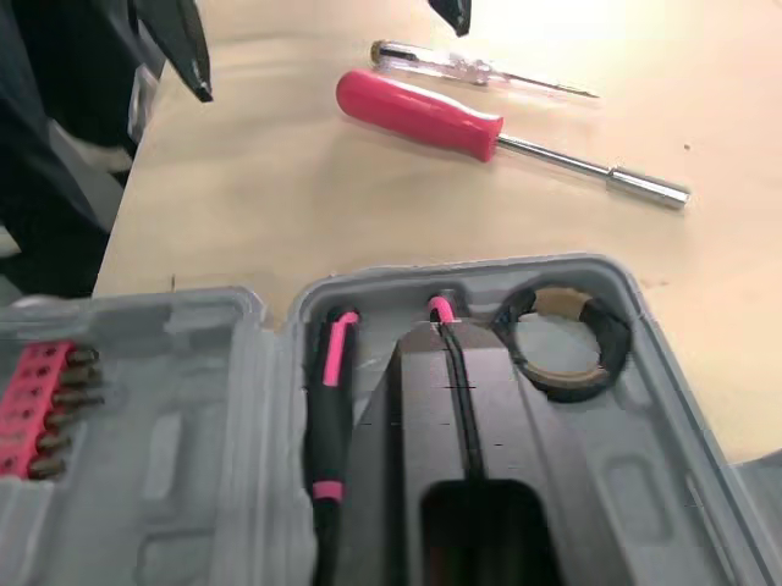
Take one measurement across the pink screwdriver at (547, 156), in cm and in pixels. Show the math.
Real size ≈ 17.3 cm
Edges: (338, 87), (686, 203)
Size in pixels = sqrt((686 - 338)^2 + (203 - 87)^2) = 367 px
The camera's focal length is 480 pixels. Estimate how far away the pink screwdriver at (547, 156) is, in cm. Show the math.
Distance = focal length * real size / size in pixels = 480 * 17.3 / 367 = 22.6 cm
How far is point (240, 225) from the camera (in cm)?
22.1
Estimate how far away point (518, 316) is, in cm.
16.6
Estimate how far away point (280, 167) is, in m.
0.24
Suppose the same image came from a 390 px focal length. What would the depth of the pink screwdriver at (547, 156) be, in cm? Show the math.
Distance = focal length * real size / size in pixels = 390 * 17.3 / 367 = 18.4 cm
